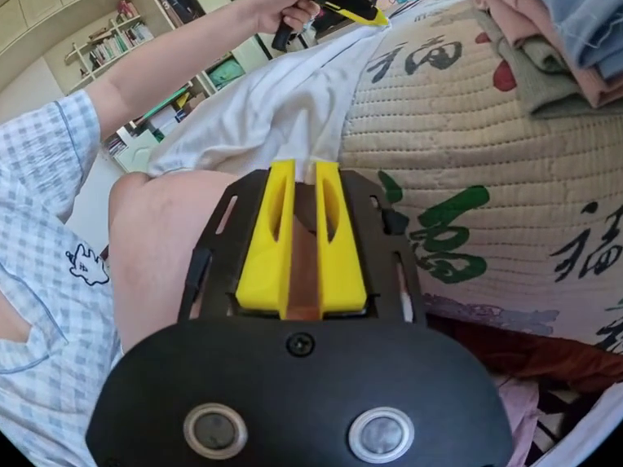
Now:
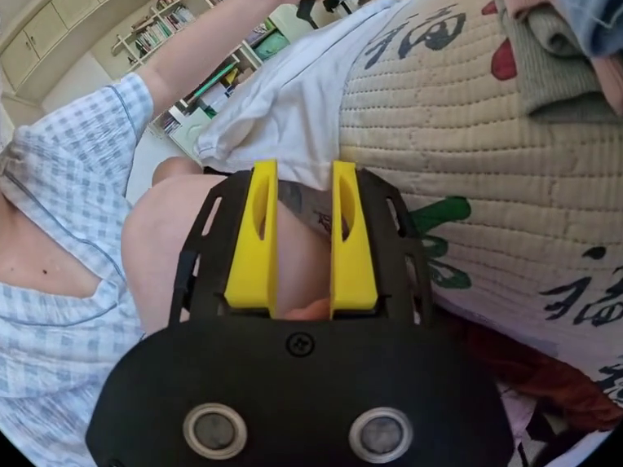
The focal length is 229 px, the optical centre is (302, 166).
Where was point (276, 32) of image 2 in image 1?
[232, 59]
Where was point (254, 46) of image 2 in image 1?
[208, 72]
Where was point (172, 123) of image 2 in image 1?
[118, 144]
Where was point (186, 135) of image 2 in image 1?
[132, 157]
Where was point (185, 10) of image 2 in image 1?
[144, 27]
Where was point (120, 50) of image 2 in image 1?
[73, 60]
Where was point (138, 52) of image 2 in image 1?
[91, 65]
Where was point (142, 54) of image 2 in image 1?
[94, 67]
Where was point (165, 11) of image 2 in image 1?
[124, 26]
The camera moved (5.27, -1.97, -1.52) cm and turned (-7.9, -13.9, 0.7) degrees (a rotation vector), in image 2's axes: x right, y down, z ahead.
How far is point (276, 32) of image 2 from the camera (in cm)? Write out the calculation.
In image 1: (232, 59)
Lens distortion: too large to triangulate
Depth: about 245.1 cm
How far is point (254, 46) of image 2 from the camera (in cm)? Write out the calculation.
In image 1: (208, 72)
Lens distortion: too large to triangulate
Depth: about 244.7 cm
